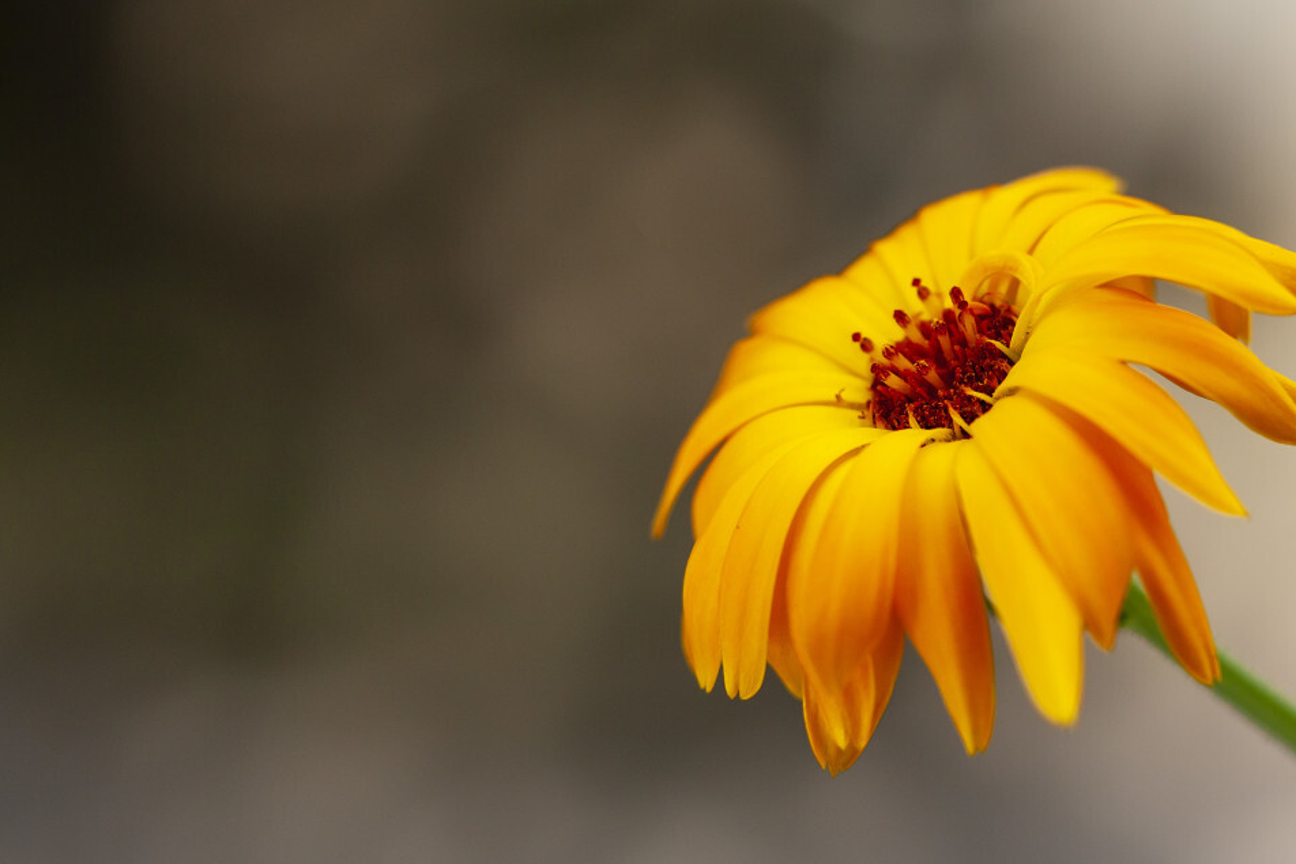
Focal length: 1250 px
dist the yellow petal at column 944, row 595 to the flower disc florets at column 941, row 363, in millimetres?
About 26 millimetres
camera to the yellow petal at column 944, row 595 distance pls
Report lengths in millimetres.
About 77 millimetres
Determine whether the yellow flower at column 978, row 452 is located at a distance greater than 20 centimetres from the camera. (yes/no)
No
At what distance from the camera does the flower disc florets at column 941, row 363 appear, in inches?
About 3.8 inches
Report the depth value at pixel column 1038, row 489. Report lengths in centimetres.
About 7.7 centimetres
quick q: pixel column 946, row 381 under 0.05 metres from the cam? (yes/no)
No
